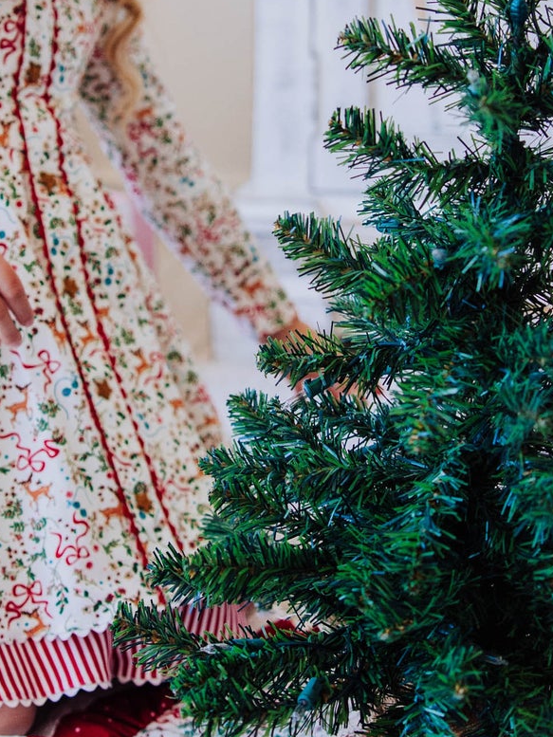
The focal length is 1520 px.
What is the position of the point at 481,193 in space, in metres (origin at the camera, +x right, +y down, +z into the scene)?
(0.10, -0.09, 0.76)

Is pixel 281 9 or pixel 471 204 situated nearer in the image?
pixel 471 204

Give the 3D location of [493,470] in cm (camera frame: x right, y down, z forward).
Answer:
(11, 5, 78)

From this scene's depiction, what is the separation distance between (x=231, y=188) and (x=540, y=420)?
4.71 ft

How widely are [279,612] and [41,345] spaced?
12.3 inches

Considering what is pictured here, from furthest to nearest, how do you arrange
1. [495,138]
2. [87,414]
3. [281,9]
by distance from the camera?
[281,9] → [87,414] → [495,138]

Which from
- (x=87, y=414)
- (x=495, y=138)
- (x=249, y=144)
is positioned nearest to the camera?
(x=495, y=138)

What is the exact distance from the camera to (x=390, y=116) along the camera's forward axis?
177 centimetres

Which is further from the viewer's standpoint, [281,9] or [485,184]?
[281,9]

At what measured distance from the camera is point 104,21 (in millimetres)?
1220

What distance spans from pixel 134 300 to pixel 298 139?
2.23 ft

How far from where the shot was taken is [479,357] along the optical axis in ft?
2.46

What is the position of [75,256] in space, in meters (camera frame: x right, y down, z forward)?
(-0.15, -0.08, 1.13)

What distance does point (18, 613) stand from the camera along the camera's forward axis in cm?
104

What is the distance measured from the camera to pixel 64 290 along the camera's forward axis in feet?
3.63

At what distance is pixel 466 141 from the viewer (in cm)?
81

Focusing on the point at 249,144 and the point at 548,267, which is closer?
the point at 548,267

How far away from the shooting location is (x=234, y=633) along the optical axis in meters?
1.10

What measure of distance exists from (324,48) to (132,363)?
2.41 ft

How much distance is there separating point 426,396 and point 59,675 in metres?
0.42

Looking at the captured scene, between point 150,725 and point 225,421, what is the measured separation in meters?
0.56

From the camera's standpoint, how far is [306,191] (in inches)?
71.5

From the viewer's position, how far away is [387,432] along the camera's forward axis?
2.62 feet
